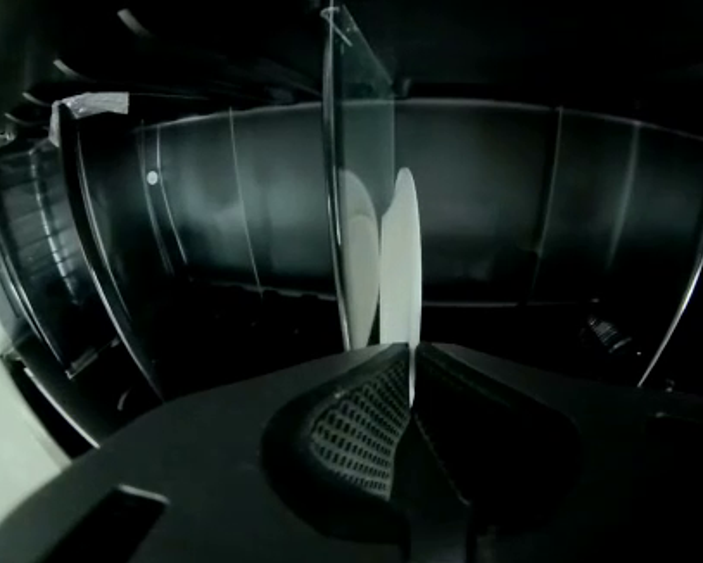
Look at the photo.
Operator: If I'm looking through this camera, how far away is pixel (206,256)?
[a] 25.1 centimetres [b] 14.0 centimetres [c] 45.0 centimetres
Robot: c
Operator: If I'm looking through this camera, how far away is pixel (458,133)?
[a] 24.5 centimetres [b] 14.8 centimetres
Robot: a
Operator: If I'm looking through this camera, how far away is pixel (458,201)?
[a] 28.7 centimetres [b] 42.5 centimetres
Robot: a
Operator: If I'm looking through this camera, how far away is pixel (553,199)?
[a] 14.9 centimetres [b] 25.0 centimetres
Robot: b
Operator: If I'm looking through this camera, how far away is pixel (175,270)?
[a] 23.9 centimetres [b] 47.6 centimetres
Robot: b
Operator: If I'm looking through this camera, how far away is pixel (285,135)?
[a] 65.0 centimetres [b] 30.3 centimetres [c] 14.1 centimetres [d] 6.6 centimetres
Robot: b
